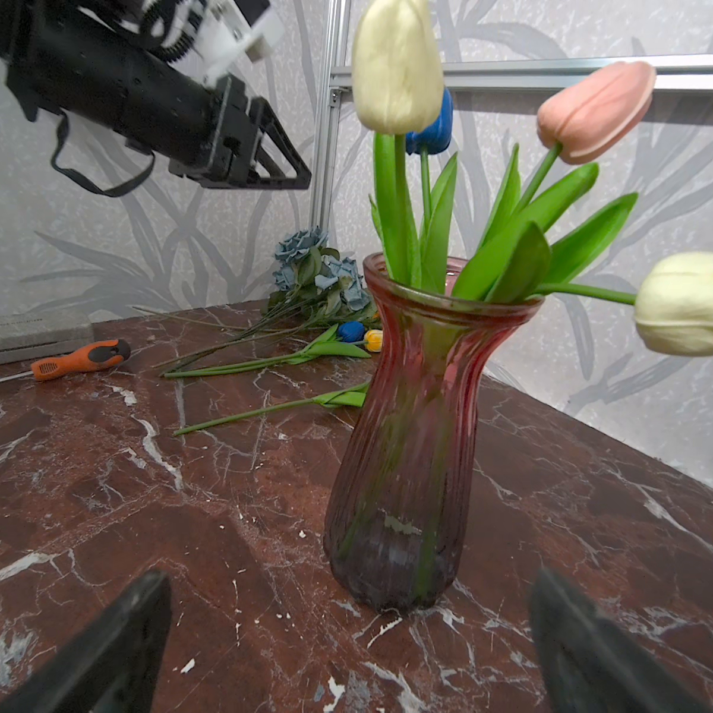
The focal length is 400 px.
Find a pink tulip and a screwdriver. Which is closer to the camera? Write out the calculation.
Pink tulip: at (595, 110), depth ≈ 17.5 cm
Screwdriver: at (100, 355), depth ≈ 48.8 cm
Depths: 17.5 < 48.8
Answer: pink tulip
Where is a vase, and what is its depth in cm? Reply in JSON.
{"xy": [401, 488], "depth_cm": 24.1}
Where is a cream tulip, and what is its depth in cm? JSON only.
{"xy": [710, 305], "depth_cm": 13.6}
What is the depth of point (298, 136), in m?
0.811
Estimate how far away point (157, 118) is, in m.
0.285
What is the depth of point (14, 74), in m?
0.244
